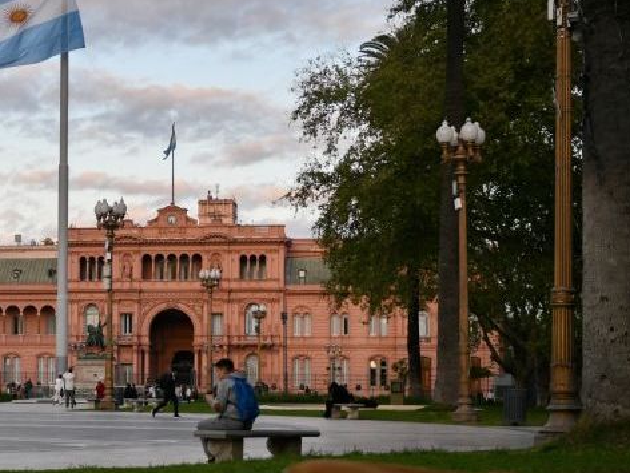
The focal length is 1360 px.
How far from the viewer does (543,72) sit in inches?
1157

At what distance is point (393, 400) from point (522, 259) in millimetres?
9317

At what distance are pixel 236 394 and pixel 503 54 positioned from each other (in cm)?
1723

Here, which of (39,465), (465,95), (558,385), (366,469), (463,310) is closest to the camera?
(366,469)

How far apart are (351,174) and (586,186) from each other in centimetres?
2228

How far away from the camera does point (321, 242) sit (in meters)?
38.6

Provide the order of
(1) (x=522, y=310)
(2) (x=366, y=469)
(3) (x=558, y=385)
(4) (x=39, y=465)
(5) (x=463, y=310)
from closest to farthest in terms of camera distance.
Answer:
1. (2) (x=366, y=469)
2. (4) (x=39, y=465)
3. (3) (x=558, y=385)
4. (5) (x=463, y=310)
5. (1) (x=522, y=310)

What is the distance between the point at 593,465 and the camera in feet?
37.1

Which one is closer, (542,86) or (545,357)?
(542,86)

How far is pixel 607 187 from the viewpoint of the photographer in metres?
13.6

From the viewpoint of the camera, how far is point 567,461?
11771 millimetres

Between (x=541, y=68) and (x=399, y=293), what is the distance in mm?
11235

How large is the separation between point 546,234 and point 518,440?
15.5 metres

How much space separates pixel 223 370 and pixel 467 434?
5.80 meters

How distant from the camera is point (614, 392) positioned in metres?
13.4

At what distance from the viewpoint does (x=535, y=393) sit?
144 ft

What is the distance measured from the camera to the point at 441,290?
2854 centimetres

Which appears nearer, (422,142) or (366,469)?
(366,469)

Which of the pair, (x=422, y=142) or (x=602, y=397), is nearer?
(x=602, y=397)

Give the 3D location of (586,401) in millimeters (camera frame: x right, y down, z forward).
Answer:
(2668, 1627, 13613)

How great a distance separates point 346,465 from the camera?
469 cm

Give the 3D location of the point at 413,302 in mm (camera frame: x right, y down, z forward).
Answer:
(2866, 1944, 40238)

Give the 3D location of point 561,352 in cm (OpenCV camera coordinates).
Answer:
(284, 134, 1595)
